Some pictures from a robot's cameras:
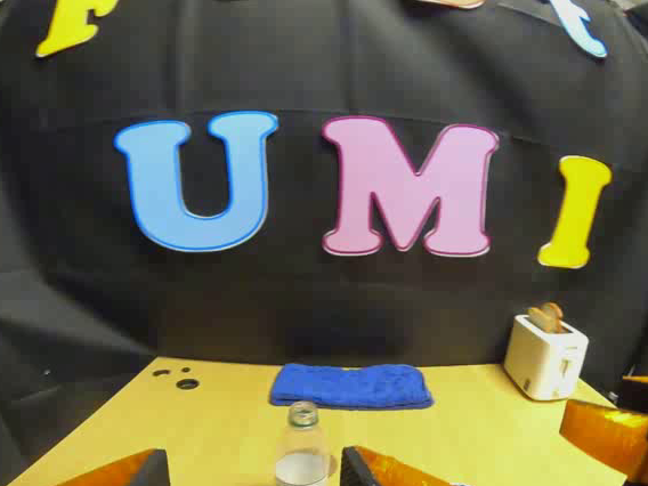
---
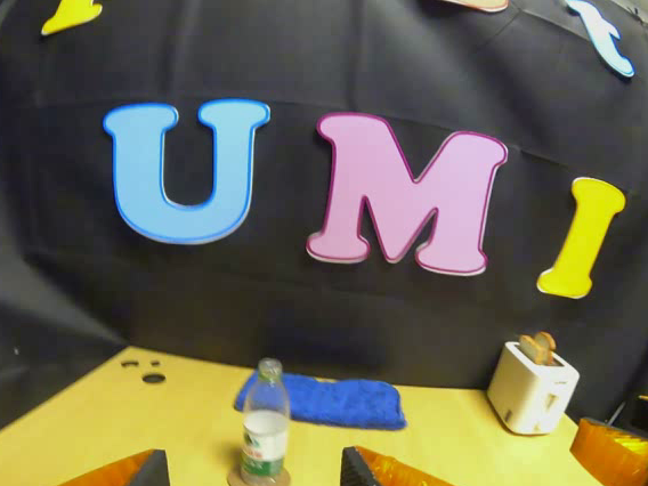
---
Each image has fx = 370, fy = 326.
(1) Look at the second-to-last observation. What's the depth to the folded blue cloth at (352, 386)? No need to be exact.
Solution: 71 centimeters
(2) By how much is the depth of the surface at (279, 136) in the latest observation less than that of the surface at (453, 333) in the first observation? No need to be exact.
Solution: 14 centimeters
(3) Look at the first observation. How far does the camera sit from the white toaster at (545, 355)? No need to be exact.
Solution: 65 centimeters
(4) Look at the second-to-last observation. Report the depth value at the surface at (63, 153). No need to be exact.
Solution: 64 centimeters
